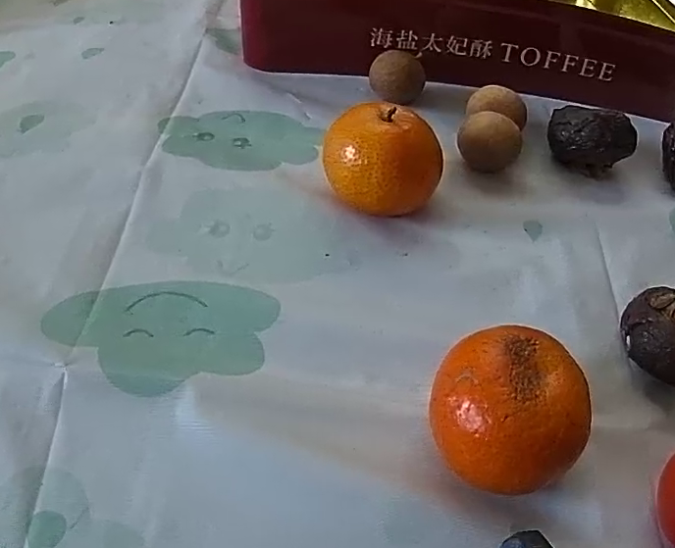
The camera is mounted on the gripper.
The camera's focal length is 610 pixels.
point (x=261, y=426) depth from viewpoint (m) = 0.15
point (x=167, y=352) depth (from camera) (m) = 0.17
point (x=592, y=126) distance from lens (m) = 0.22
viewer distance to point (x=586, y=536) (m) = 0.14
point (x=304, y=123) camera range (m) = 0.25
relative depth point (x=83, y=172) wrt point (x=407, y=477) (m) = 0.07
